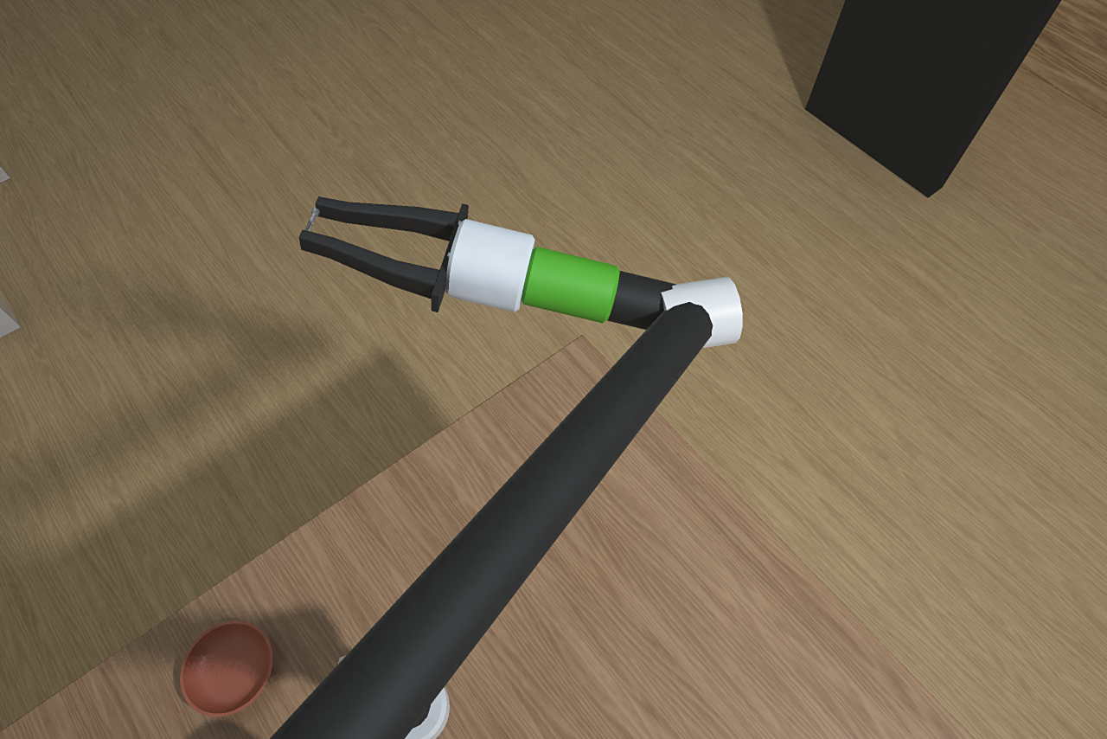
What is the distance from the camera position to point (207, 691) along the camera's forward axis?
77.1 cm

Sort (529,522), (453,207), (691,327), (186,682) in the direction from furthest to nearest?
(453,207) > (186,682) > (691,327) > (529,522)

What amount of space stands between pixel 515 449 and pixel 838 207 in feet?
5.096

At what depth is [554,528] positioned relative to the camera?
0.408 meters

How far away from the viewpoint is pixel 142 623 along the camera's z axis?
5.005 ft

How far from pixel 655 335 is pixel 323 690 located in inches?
13.22

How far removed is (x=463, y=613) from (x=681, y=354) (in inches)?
10.78

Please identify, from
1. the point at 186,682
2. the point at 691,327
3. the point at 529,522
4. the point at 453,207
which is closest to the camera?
the point at 529,522

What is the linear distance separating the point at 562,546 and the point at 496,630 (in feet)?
0.380

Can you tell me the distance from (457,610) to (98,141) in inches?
94.08

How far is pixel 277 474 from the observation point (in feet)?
5.542

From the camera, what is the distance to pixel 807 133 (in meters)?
2.248

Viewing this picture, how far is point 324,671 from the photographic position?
78.7 centimetres

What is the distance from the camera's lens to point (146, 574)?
1575 millimetres

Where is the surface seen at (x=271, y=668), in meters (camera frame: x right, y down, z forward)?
(-0.287, 0.304, 0.769)

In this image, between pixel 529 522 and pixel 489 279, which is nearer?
pixel 529 522

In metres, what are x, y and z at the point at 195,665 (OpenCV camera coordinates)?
(-0.369, 0.304, 0.779)

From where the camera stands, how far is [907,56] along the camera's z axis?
1.933m

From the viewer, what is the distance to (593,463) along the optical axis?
0.444m

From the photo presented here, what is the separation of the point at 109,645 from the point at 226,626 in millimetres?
937

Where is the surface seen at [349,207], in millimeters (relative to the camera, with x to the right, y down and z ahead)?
(-166, -132, 616)

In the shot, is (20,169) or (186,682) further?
(20,169)
